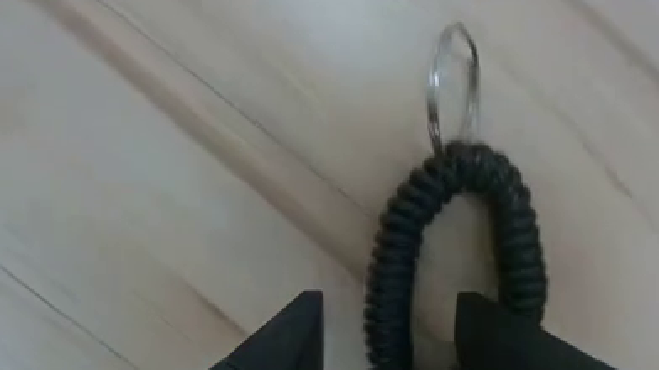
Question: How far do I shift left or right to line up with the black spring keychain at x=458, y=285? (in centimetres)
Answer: right 1.4

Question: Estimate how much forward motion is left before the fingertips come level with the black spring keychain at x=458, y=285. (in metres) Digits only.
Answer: 0.005

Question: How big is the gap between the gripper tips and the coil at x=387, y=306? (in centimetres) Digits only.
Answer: 0.1

